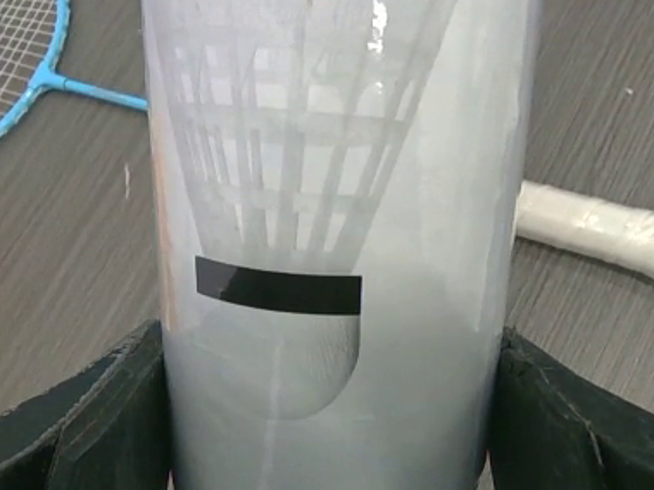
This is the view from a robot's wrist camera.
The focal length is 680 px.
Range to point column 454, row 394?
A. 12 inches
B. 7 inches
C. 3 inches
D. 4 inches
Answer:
D.
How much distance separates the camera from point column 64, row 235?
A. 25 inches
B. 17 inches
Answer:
B.
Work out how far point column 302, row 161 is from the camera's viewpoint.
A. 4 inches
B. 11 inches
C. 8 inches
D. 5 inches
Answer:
A.
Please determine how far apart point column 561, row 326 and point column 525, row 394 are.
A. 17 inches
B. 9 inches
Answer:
B.
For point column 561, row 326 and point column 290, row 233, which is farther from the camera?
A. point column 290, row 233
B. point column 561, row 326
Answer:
B.
